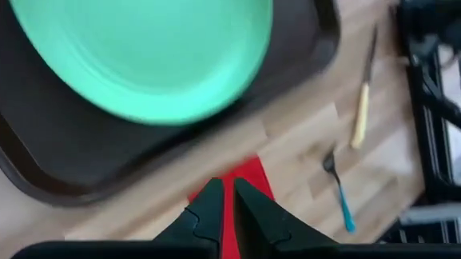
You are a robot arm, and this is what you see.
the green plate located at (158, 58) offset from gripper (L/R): 0.064 m to the left
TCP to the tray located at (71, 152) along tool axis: 0.149 m
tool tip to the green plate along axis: 0.201 m
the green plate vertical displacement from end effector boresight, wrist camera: 0.049 m up
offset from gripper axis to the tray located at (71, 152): 0.150 m to the left; 0.041 m down
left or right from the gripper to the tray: left
